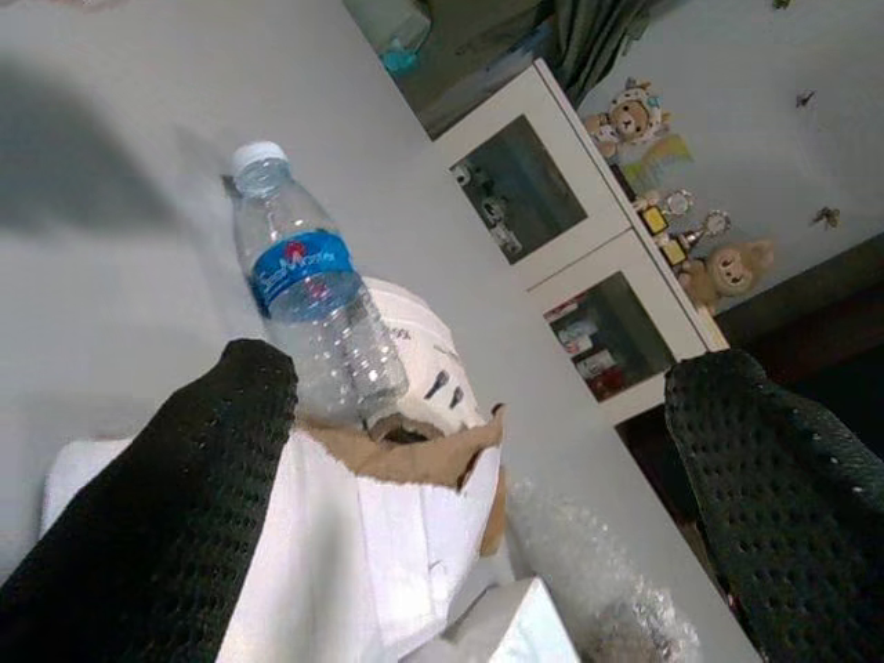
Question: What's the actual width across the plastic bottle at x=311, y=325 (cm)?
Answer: To grasp the plastic bottle at x=311, y=325, the gripper must open about 5.2 cm.

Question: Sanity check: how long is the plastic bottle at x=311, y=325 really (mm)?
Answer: End to end, the plastic bottle at x=311, y=325 spans about 159 mm.

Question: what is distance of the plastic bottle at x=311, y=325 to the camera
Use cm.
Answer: Along the camera's viewing axis, the plastic bottle at x=311, y=325 is 26.7 cm out.

